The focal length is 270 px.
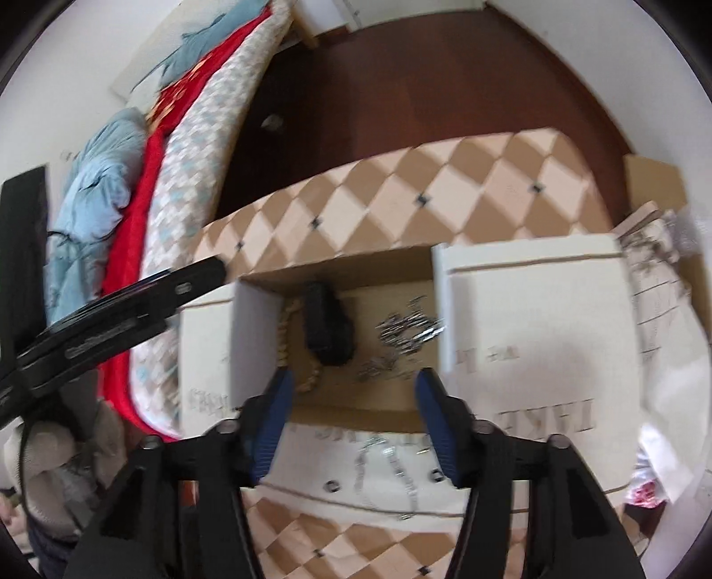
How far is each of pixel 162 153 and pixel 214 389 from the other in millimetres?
611

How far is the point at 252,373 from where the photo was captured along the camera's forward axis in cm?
23.9

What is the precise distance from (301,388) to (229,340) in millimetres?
85

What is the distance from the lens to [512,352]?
0.651 feet

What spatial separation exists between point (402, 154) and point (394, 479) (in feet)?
1.099

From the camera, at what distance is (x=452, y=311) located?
0.226 m

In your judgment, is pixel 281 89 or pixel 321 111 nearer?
pixel 321 111

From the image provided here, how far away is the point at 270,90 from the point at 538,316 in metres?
1.813

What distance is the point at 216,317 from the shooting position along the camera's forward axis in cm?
33.9

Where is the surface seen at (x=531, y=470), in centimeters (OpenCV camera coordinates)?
(4.9, 4.6, 5.4)

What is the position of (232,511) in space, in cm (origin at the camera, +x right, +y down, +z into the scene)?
(-2.7, 4.7, 4.4)

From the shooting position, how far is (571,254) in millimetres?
188

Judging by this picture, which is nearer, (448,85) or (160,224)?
(160,224)

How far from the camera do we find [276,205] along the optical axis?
1.091ft

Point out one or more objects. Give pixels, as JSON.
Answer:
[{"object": "chains", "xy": [407, 332]}]

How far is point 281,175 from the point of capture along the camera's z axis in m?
0.996

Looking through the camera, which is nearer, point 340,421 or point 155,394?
point 340,421

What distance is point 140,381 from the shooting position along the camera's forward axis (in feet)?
1.223
